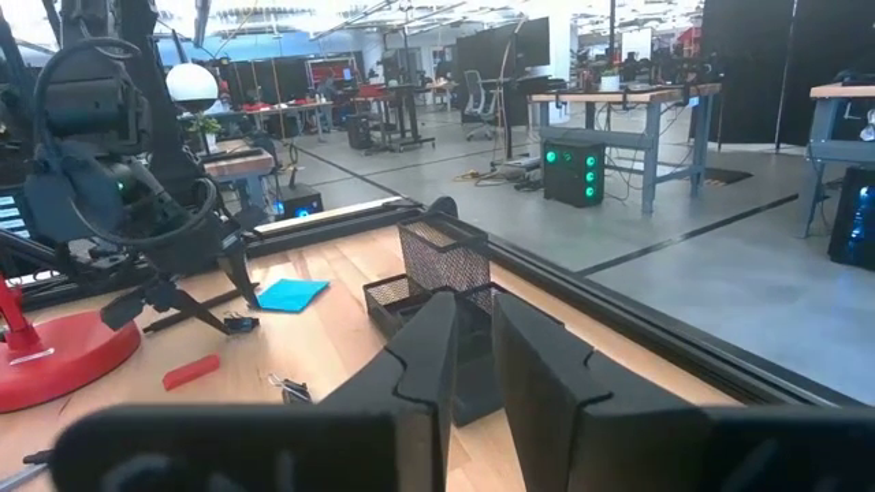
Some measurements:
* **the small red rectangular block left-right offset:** 24.9 centimeters to the left.
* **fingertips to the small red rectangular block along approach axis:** 25.4 centimeters.
